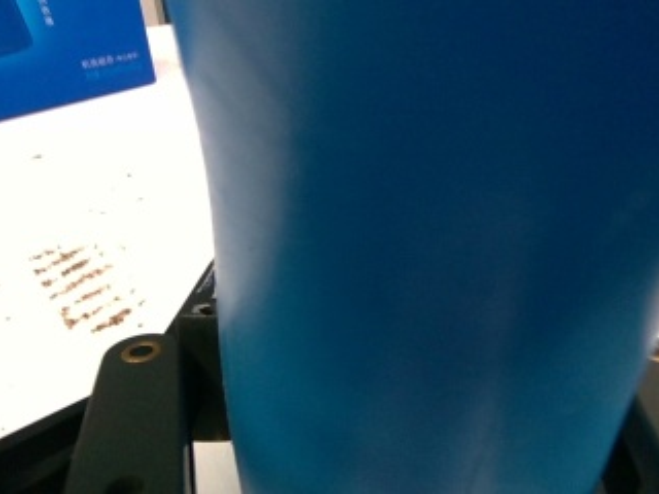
In the real scene, the point at x=103, y=427 and the point at x=503, y=270 are separated by 5.5 centimeters, point to point.
The distance separating the point at x=40, y=196 and the point at x=182, y=194 is roughly 8.3 centimeters.
In camera coordinates, the point at x=182, y=194 has a depth of 25.8 centimeters.
The camera depth at the point at x=435, y=373 is 5.4 centimeters.
Measured from the camera, the point at x=103, y=427 is 6.0 centimeters away.
distance from the point at x=134, y=77 to the point at x=435, y=373 is roughly 42.3 centimeters
The nearer to the camera, of the point at x=134, y=77 and the point at x=40, y=196, is the point at x=40, y=196.
The z-distance from the camera to the point at x=27, y=404 is 15.3 centimeters.
